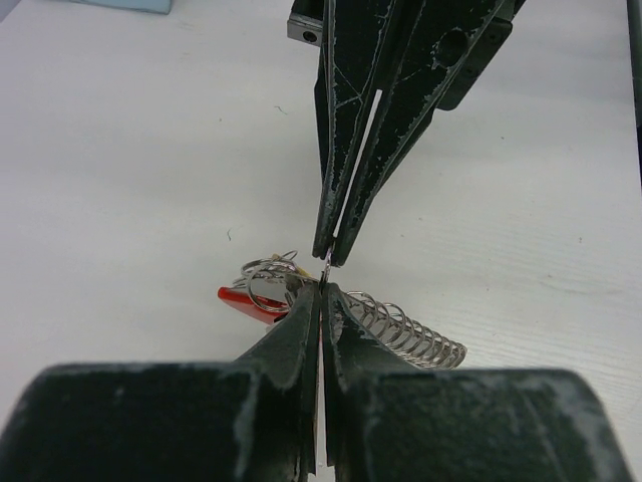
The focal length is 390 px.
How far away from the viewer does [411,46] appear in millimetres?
107

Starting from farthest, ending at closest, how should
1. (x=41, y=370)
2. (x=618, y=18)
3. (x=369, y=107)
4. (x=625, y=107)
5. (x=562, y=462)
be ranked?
(x=618, y=18), (x=625, y=107), (x=41, y=370), (x=369, y=107), (x=562, y=462)

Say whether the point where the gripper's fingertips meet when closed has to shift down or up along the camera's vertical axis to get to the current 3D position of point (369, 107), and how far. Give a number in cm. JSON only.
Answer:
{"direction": "up", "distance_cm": 5.9}

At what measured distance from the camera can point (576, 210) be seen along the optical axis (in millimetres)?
298

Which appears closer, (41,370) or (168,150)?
(41,370)

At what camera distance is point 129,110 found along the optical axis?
38.8cm

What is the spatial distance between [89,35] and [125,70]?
8.8 cm

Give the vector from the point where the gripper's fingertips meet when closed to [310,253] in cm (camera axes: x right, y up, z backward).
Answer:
(-1.0, 0.9, -15.2)

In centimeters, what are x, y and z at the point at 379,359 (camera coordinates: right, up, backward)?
(1.0, -2.4, -7.8)

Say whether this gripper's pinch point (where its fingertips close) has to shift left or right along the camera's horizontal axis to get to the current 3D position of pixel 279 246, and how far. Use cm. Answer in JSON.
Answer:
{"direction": "left", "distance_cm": 3.5}

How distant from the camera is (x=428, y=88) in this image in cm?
11.2

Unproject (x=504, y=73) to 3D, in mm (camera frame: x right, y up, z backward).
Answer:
(167, 157, -366)

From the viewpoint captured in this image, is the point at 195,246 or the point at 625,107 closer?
the point at 195,246

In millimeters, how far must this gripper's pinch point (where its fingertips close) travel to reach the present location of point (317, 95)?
84

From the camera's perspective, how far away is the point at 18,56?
17.35 inches

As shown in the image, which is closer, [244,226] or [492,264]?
[492,264]

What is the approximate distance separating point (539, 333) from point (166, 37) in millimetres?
467

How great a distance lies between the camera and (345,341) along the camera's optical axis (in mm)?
89

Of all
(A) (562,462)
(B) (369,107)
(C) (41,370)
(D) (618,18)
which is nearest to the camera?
(A) (562,462)

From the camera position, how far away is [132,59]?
16.63 inches

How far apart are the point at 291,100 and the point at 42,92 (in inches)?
10.70

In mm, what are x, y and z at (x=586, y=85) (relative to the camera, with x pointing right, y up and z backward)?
(235, 140, -352)

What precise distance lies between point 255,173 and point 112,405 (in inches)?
12.58

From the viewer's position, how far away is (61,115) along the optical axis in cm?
39.3

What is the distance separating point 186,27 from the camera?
1.439ft

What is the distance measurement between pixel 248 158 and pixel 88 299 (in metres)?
0.17

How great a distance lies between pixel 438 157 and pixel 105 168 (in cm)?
30.0
